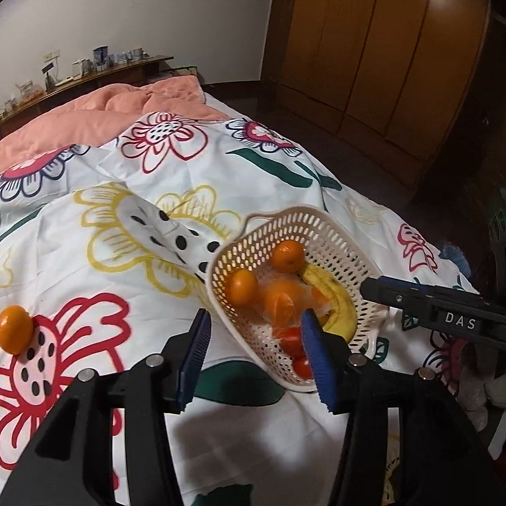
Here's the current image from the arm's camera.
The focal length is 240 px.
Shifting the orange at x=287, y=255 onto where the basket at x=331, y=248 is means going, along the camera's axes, 55 millimetres right, 8 millimetres up and 10 millimetres forward.
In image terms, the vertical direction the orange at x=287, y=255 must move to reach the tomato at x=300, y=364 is down.
